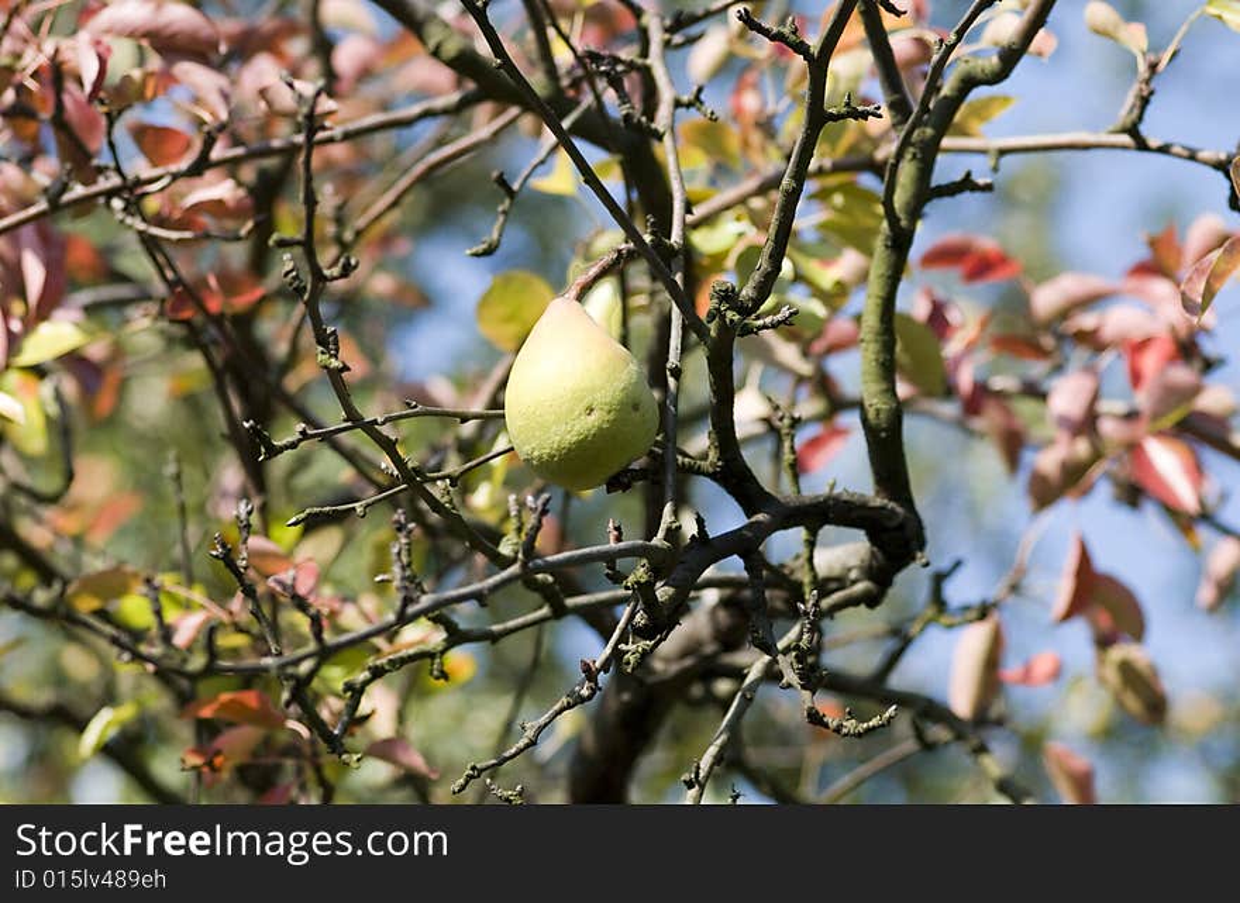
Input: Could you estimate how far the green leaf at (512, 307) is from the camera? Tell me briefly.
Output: 1182 mm, roughly.
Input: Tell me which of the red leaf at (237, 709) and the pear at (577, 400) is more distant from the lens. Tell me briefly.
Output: The red leaf is deeper.
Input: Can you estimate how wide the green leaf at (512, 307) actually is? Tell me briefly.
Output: Somewhere near 31 mm.
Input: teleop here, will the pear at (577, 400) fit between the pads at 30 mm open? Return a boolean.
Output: false
